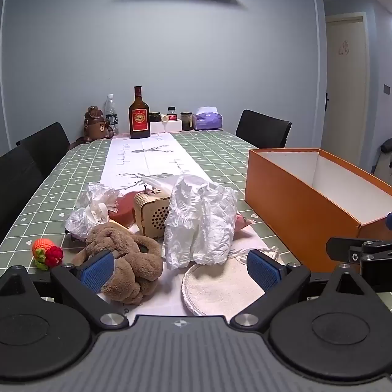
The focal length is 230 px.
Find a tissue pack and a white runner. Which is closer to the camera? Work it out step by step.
Tissue pack: pixel (207, 120), depth: about 115.9 cm
White runner: pixel (145, 159), depth: about 75.7 cm
Compare the depths: 75.7 < 115.9
Closer: white runner
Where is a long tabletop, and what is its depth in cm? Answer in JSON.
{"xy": [210, 146], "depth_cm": 88.4}
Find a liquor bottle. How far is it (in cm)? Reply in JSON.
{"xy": [139, 114], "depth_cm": 99.7}
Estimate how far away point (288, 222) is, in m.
0.339
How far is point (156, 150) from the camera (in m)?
0.858
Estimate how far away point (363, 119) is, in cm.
173.5
